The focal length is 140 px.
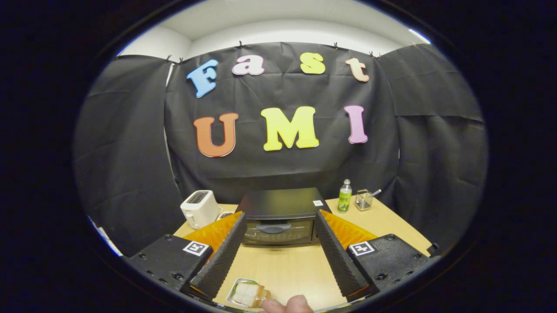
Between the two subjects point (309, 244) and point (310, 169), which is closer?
point (309, 244)

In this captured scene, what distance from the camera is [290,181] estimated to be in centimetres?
87.2

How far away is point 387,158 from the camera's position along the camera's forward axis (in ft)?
2.742

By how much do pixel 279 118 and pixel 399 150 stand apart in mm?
965

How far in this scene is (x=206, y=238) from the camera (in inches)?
3.05

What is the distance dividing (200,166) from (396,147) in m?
1.434

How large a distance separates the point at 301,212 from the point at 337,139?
63.4cm

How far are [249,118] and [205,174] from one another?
50.1cm

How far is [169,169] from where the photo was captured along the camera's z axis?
74.7cm

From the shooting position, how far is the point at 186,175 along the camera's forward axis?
81.5 cm

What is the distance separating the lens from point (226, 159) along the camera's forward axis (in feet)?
2.735

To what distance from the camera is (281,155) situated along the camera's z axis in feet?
2.852

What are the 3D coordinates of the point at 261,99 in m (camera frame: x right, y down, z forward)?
(-0.134, -0.438, 0.824)

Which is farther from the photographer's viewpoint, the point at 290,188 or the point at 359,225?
the point at 290,188

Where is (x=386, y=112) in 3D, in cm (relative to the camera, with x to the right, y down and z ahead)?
(79.6, -40.0, 78.9)

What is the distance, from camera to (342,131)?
33.83 inches

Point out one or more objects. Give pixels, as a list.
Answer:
- small white tray [229,298]
- wooden table [300,269]
